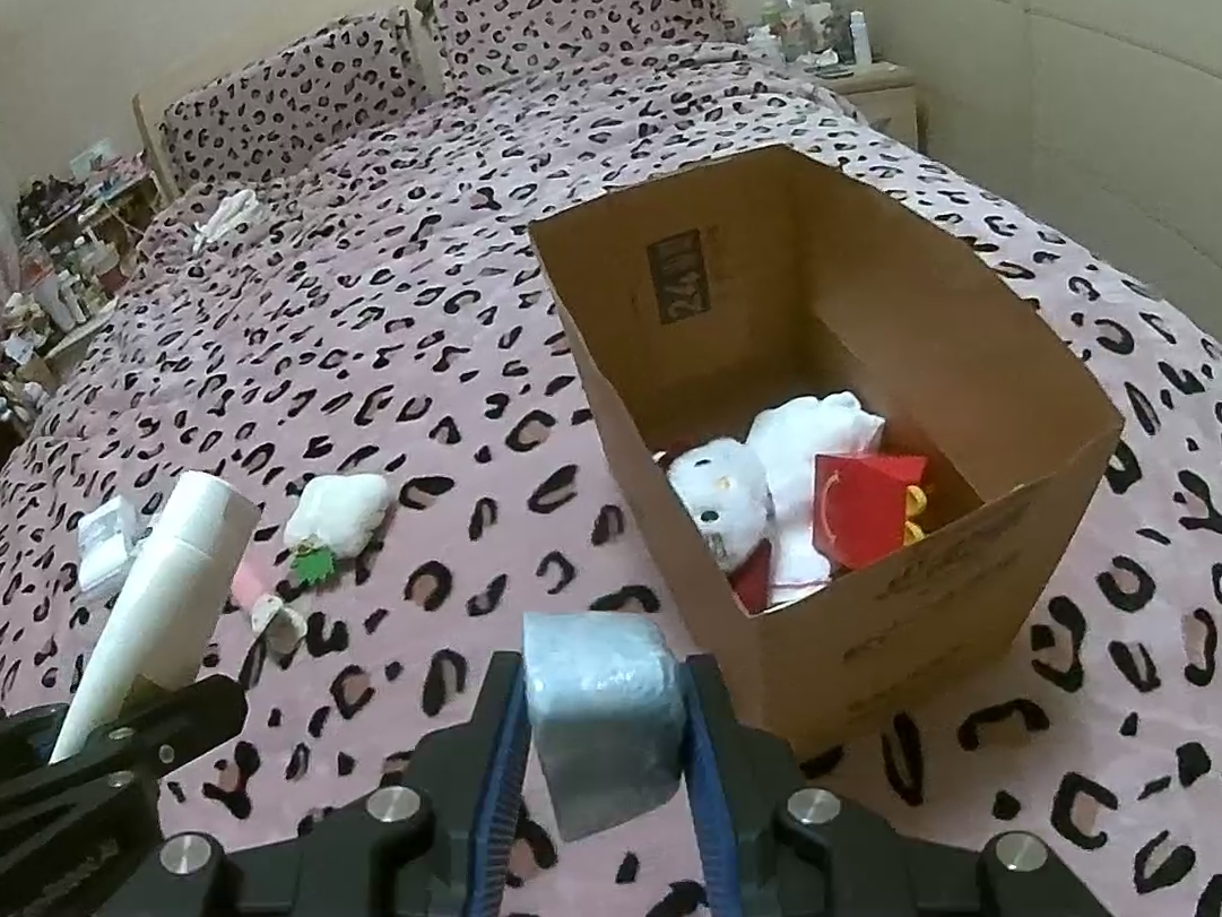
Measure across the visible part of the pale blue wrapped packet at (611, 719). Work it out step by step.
True size ~ 2.2 cm
Edge pixels: (531, 729), (684, 711)
Size in pixels = sqrt((684 - 531)**2 + (729 - 711)**2) = 154 px
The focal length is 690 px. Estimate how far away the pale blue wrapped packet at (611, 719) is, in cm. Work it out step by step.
Distance from the camera = focal length * true size / size in pixels = 690 * 2.2 / 154 = 9.9 cm
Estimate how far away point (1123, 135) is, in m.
0.818
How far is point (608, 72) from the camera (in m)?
1.331
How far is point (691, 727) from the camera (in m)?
0.097
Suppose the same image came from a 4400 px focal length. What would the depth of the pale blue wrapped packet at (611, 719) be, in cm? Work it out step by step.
Distance from the camera = focal length * true size / size in pixels = 4400 * 2.2 / 154 = 62.9 cm
